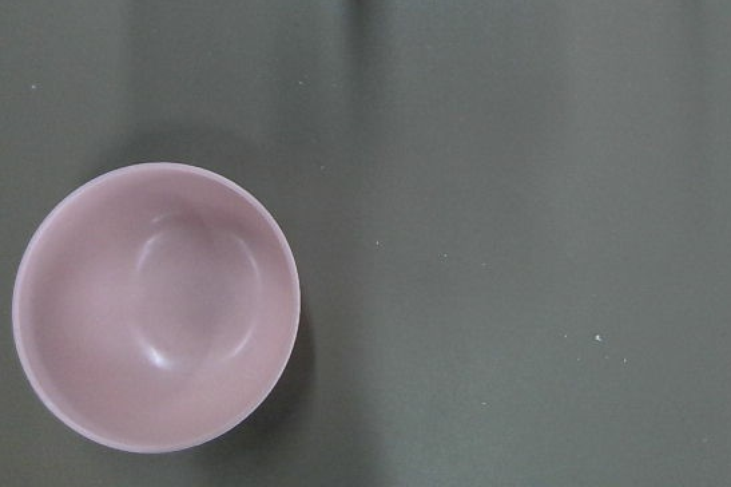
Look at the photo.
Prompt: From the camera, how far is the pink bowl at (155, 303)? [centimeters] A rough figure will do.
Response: 34 centimeters

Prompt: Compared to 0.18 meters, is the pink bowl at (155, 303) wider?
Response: No

